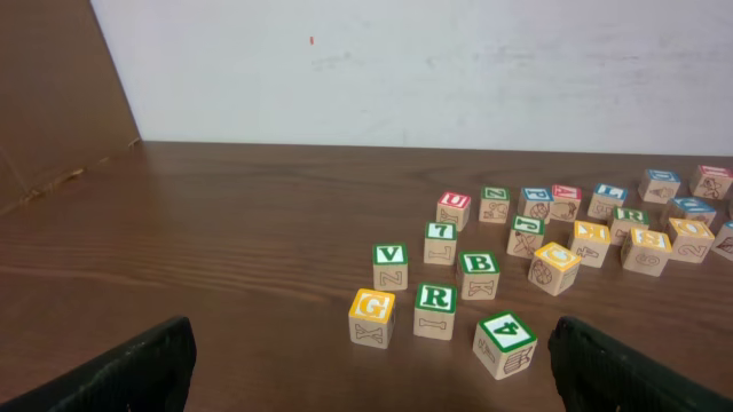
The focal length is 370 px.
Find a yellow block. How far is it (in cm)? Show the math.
Position in the image: (372, 304)
Edge pixels: (353, 302), (392, 309)
Apparent size = sqrt((392 - 353)^2 + (309 - 302)^2) = 40 px
True size ≈ 3.0 cm
Depth = focal length * true size / apparent size = 370 * 3.0 / 40 = 27.8 cm
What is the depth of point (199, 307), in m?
0.330
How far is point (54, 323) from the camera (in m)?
0.319
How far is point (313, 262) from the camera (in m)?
0.375
